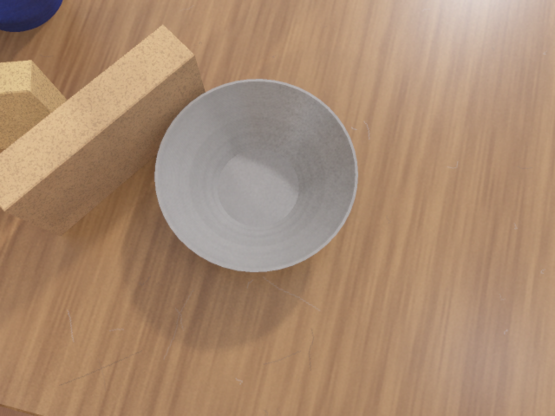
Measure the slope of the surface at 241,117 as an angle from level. 47 deg
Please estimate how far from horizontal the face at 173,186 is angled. 48 deg
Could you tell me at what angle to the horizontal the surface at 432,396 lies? 0 deg
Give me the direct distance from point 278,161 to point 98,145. 12.6 centimetres
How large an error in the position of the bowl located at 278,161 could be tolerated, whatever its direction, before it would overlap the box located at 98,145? 0.5 centimetres
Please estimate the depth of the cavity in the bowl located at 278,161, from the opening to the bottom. 3.7 centimetres
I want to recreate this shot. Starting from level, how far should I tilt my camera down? 76 deg
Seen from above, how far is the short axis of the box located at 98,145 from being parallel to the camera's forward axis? 44 deg
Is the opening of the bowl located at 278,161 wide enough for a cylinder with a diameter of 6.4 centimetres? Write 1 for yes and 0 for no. 1
